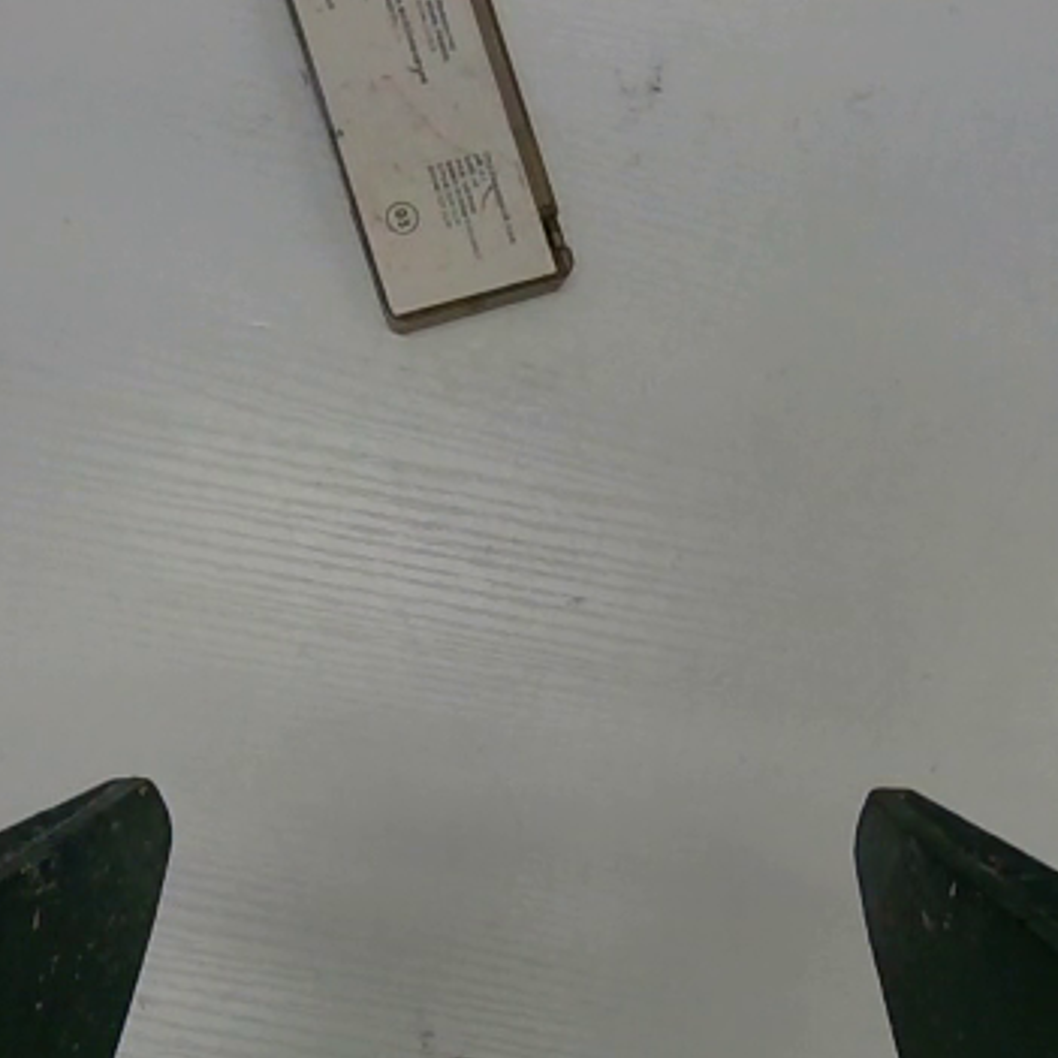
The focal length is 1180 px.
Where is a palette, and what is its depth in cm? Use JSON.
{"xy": [423, 125], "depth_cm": 30.4}
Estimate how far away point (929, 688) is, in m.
0.33
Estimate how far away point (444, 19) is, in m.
0.30
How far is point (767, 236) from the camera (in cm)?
32.7
